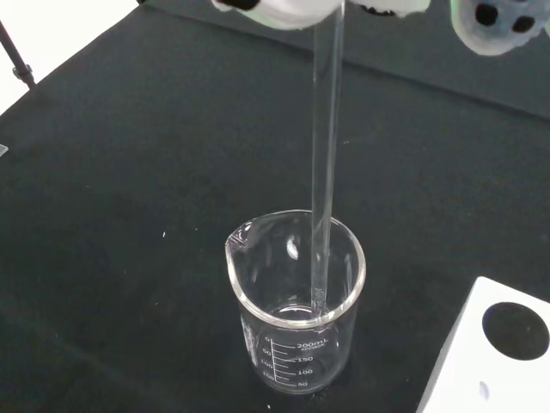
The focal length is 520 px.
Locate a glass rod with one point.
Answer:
(325, 146)

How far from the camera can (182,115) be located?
1.558 feet

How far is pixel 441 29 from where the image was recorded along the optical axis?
1.764 feet

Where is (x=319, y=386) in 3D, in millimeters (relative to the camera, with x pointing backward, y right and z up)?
(-308, 24, -105)

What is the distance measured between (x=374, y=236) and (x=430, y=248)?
0.040 meters

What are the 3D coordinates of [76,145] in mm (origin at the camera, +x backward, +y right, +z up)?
(-457, -174, 53)

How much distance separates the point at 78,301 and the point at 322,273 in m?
0.175

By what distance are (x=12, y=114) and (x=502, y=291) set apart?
0.439 meters

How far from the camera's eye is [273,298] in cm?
32.1

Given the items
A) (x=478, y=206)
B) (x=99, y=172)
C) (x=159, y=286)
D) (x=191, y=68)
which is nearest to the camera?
(x=159, y=286)

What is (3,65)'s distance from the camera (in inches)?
44.55

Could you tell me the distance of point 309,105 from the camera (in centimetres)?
47.6

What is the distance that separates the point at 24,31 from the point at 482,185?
1026 millimetres

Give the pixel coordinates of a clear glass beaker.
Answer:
[297, 313]

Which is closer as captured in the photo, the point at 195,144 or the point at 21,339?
the point at 21,339

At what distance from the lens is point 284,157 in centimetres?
43.6

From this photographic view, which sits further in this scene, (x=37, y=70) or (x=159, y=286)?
(x=37, y=70)

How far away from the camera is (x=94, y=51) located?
0.543 m

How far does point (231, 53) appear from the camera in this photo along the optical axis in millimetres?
530
